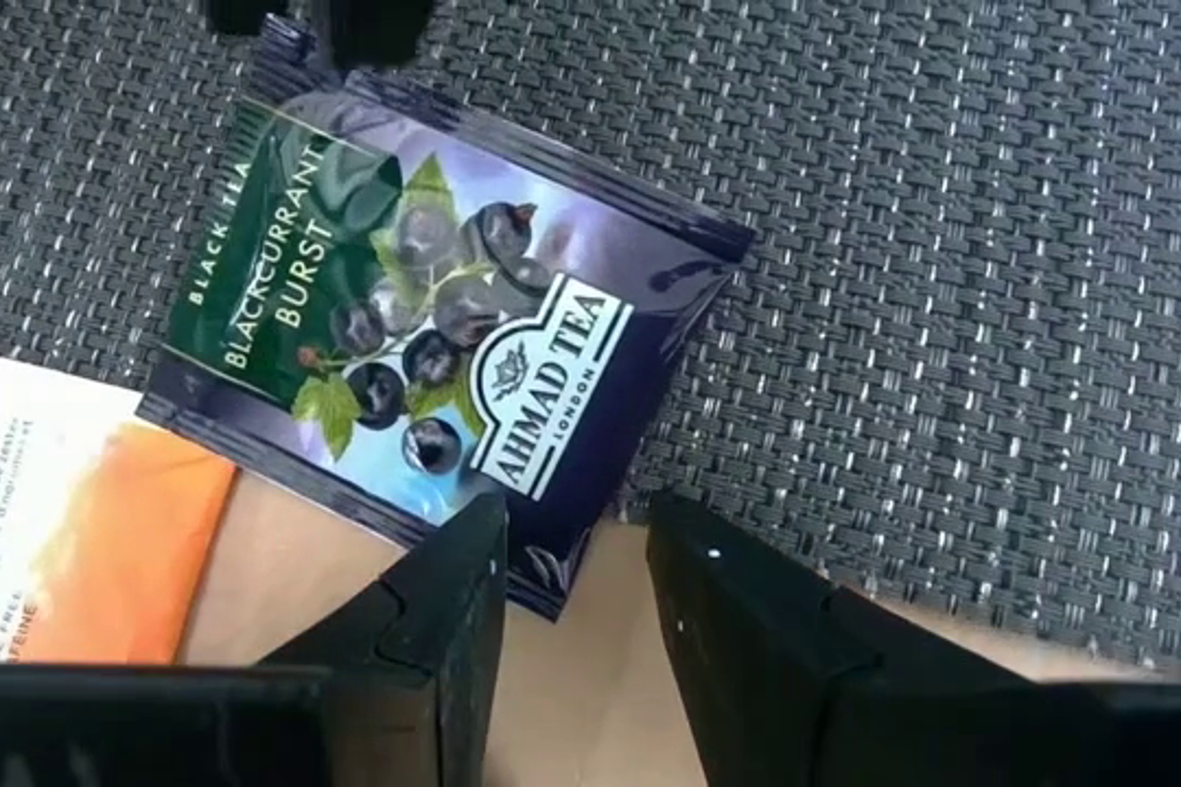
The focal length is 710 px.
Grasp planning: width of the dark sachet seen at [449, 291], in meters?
Around 0.083 m, I'd say.

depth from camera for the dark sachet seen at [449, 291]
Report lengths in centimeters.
That's 11.4 cm.

